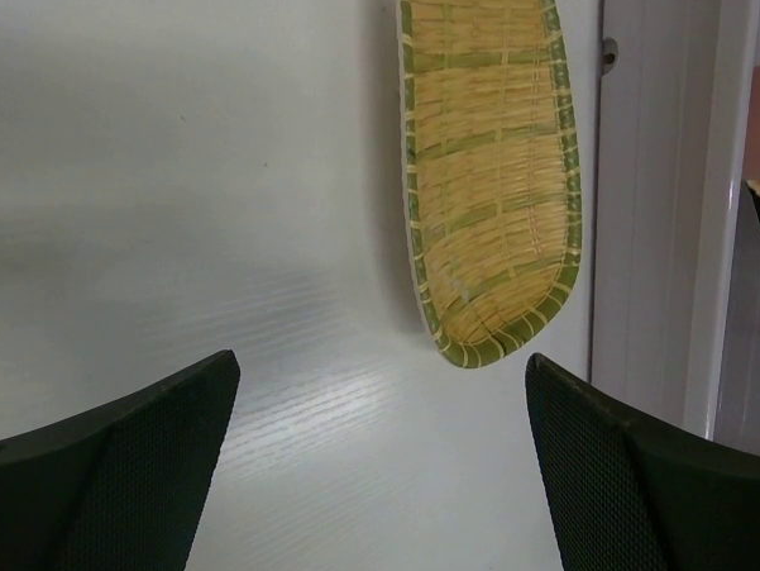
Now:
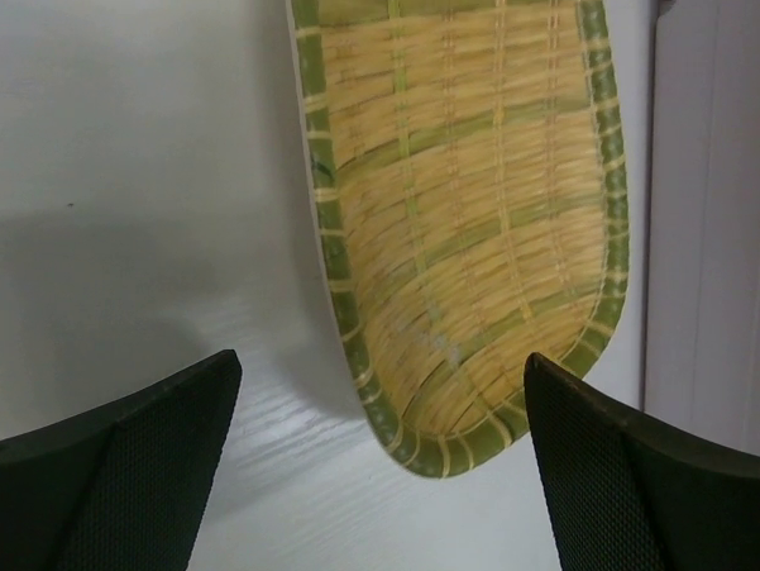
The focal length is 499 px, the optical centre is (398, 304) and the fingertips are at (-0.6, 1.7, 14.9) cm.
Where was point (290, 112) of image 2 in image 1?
[392, 122]
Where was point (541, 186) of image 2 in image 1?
[524, 185]
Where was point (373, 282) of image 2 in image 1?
[424, 232]
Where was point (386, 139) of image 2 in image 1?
[435, 142]
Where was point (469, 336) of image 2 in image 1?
[475, 283]
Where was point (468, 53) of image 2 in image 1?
[483, 92]
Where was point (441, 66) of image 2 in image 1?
[467, 99]
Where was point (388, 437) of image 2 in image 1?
[433, 327]
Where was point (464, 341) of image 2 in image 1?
[472, 286]
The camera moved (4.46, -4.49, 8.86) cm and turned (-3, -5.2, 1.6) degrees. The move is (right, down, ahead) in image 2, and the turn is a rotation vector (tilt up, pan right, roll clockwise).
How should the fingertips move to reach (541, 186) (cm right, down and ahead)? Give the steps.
In image 1: (524, 185)
Lens distortion: small
With the camera's turn undone = (524, 185) rotated by (3, 5.2, -1.6) degrees = (572, 149)
Disparity in y = 149 − 186 = -37 px
Pixels from centre = 149 − 304 = -155 px
Depth = (focal length × move down − pixels from centre × move ahead) / disparity = (499 × (-4.49) − (-155) × 8.86) / (-37) = (-2240.51 − (-1373.3)) / (-37) = -867.21 / (-37) = 23.4 cm
Right of the camera = (x − centre x) × depth / focal length = (541 − 398) × 23.4 / 499 = 6.7 cm
Down from the camera = (y − centre y) × depth / focal length = (186 − 304) × 23.4 / 499 = -5.5 cm
Offset = (right, down, depth) − fingertips = (6.7, -5.5, 23.4) − (-0.6, 1.7, 14.9) = (7.3, -7.2, 8.5) cm
Between the fingers? no
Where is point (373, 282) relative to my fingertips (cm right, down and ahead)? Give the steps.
In image 1: (424, 232)
Lens distortion: small
With the camera's turn undone = (424, 232) rotated by (3, 5.2, -1.6) degrees = (468, 203)
Disparity in x = 468 − 373 = 95 px
Pixels from centre = 468 − 398 = 70 px
Depth = (focal length × move right − pixels from centre × move ahead) / disparity = (499 × 4.46 − 70 × 8.86) / 95 = (2225.54 − 620.2) / 95 = 1605.34 / 95 = 16.9 cm
Right of the camera = (x − centre x) × depth / focal length = (373 − 398) × 16.9 / 499 = -0.8 cm
Down from the camera = (y − centre y) × depth / focal length = (282 − 304) × 16.9 / 499 = -0.7 cm
Offset = (right, down, depth) − fingertips = (-0.8, -0.7, 16.9) − (-0.6, 1.7, 14.9) = (-0.2, -2.4, 2.0) cm
Between the fingers? no
